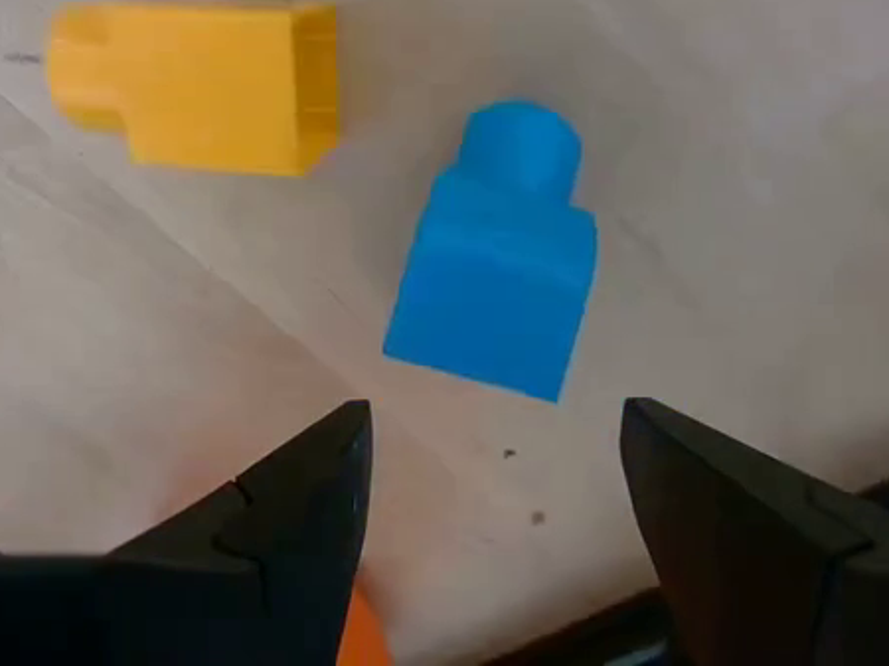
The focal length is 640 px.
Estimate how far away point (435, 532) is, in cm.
22.9
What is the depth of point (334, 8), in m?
0.14
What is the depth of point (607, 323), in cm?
17.6
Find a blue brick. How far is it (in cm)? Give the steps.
Position in the image: (494, 251)
Edge pixels: (419, 219), (594, 268)
Apparent span = √((594 - 419)² + (268 - 219)²) = 182 px
Actual span ≈ 3.3 cm
Depth = focal length × actual span / apparent span = 640 × 3.3 / 182 = 11.6 cm
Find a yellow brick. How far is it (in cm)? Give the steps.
Position in the image: (204, 82)
Edge pixels: (193, 4), (193, 168)
Apparent span = 168 - 4 = 164 px
Actual span ≈ 3.2 cm
Depth = focal length × actual span / apparent span = 640 × 3.2 / 164 = 12.5 cm
